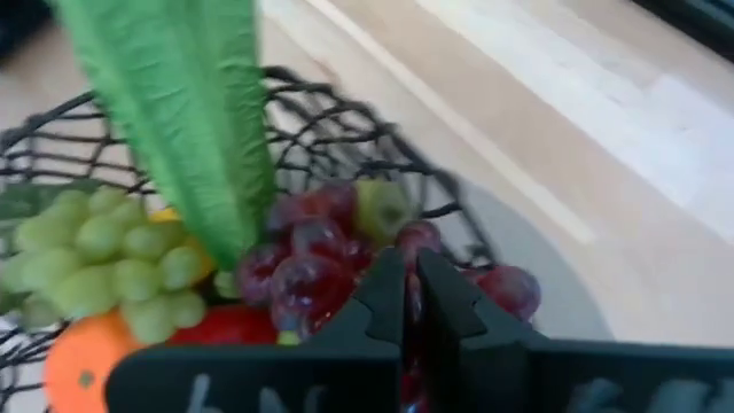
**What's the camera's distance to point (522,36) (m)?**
Point (522,36) is at a depth of 0.272 m.

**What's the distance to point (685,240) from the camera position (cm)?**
The depth of point (685,240) is 21.7 cm.

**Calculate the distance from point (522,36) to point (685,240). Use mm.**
In the real scene, point (522,36) and point (685,240) are separated by 171 mm, point to point.

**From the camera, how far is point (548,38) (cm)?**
The camera sees point (548,38) at a depth of 26.7 cm.

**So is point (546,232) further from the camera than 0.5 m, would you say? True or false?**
false

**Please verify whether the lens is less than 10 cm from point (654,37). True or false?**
false

